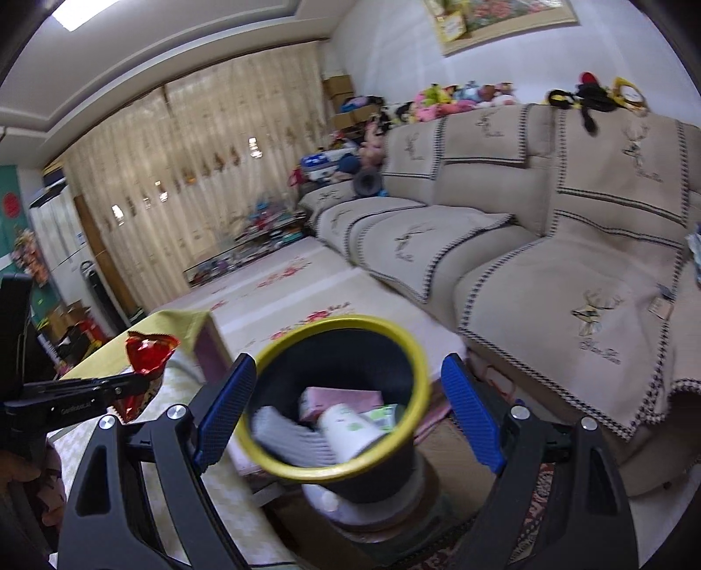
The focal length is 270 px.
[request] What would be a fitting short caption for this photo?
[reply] Robot gripper in a cluttered living room
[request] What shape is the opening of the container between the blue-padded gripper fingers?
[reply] Round
[request] how far the round yellow-rimmed bin near [421, 386] from the spot at [264, 232]
Use millimetres.
[reply] 2402 mm
[request] Less than 4000 mm from the camera: is that where the spot at [264, 232] is?
[reply] yes
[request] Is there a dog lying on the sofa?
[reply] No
[request] I need to know which is nearer the camera, the spot at [173, 330] or the round yellow-rimmed bin near [421, 386].
[reply] the round yellow-rimmed bin near [421, 386]
